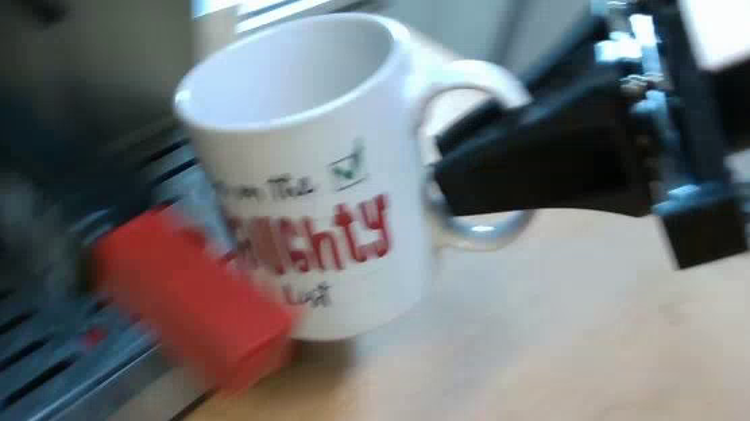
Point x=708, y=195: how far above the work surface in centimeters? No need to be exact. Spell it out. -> Twenty-two centimetres.
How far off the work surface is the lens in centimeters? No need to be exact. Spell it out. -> Thirty-three centimetres.
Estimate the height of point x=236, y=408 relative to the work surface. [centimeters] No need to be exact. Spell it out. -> Zero centimetres.
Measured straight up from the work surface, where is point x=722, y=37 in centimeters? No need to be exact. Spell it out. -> Twenty-four centimetres.
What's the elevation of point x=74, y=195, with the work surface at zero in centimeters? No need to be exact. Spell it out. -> Twenty centimetres.
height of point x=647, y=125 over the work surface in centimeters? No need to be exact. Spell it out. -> Twenty-one centimetres.
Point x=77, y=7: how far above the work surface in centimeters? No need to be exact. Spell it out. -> Fourteen centimetres.
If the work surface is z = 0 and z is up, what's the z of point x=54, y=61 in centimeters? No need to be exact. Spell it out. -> Twelve centimetres.
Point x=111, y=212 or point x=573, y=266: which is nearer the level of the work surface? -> Point x=573, y=266.
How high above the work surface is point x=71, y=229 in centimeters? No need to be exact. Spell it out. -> Twenty centimetres.
